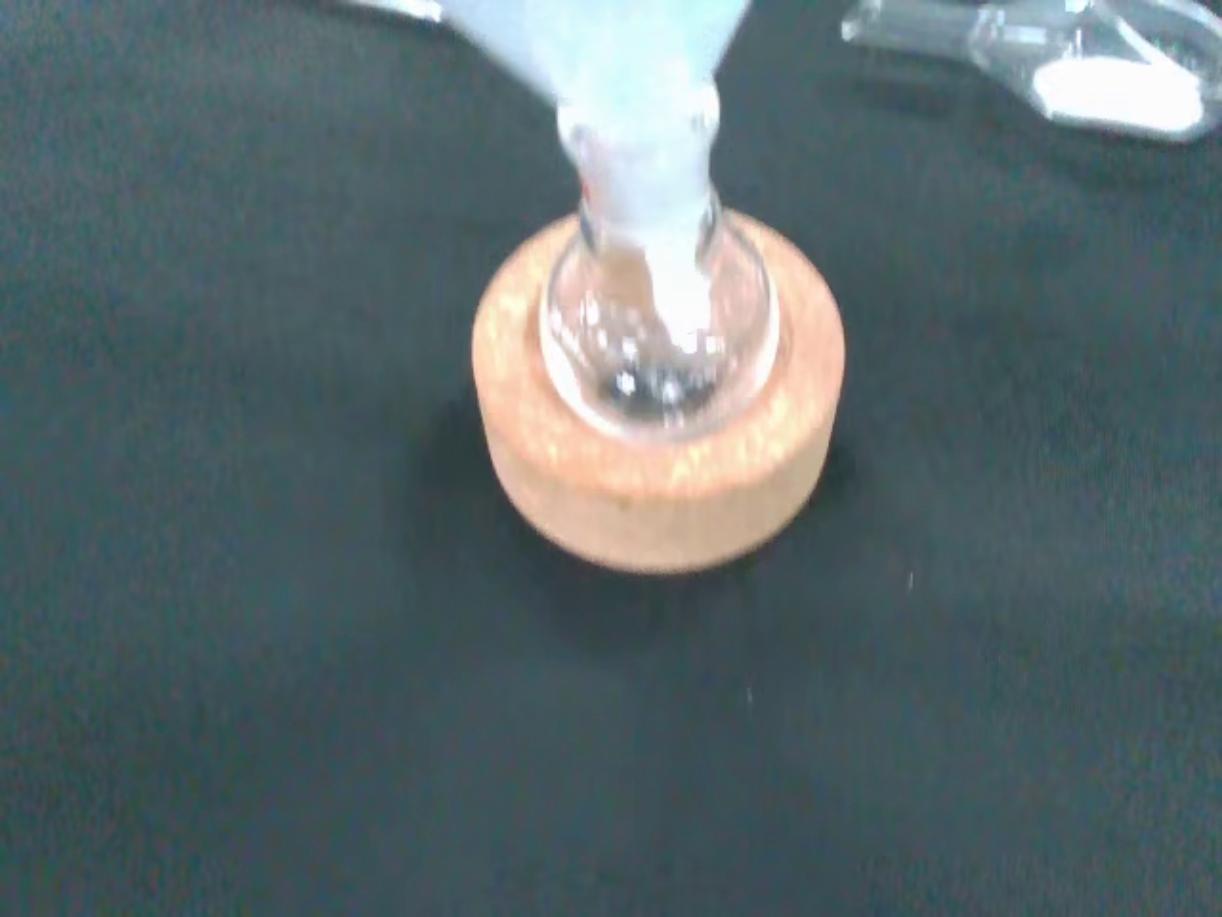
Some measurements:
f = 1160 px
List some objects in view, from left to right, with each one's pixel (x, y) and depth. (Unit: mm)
- round glass flask: [659, 318]; 224 mm
- cork ring stand: [707, 501]; 228 mm
- clear glass flask: [1152, 69]; 316 mm

